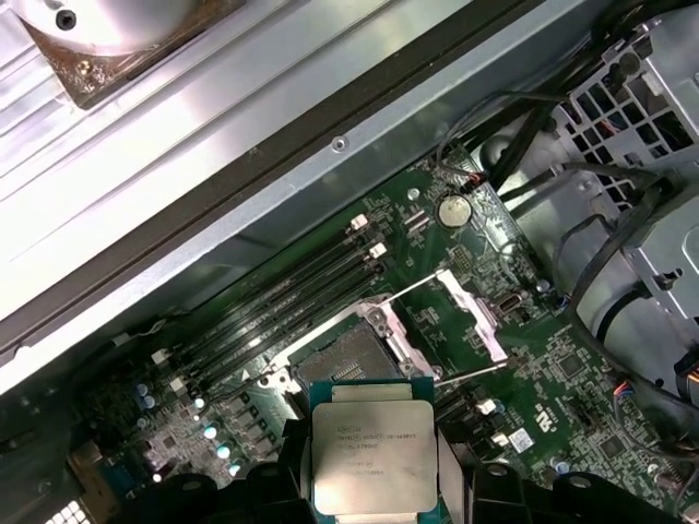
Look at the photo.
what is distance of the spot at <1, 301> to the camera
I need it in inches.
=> I'd estimate 12 in.
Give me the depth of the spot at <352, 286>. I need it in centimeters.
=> Its depth is about 27 cm.
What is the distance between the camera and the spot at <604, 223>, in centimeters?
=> Close to 24 cm.
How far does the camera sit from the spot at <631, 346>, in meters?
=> 0.29 m.
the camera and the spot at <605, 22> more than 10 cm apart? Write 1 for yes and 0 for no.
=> 1
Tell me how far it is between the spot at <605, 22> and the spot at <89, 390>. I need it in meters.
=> Close to 0.38 m.
